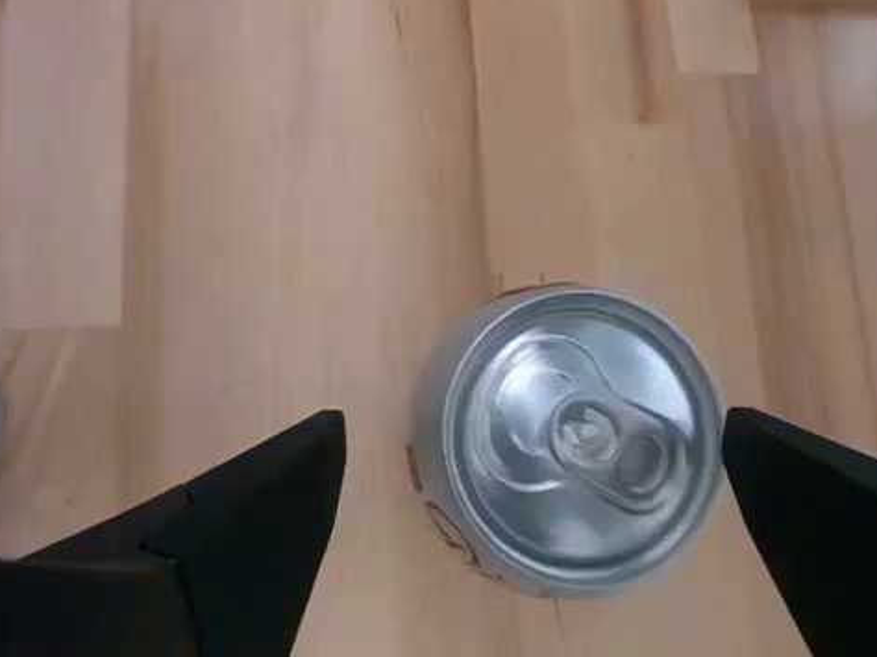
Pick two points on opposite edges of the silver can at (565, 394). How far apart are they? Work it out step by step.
Actual size ≈ 5.6 cm
Opposite edges: (565, 285), (565, 595)
Apparent size = 595 − 285 = 310 px
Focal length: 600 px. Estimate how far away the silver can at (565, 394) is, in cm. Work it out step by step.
Depth = focal length × actual size / apparent size = 600 × 5.6 / 310 = 10.8 cm
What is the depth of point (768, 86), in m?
0.277
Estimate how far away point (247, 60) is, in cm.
24.3
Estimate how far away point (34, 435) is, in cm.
20.7
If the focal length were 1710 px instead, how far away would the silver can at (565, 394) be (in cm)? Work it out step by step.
Depth = focal length × actual size / apparent size = 1710 × 5.6 / 310 = 30.9 cm
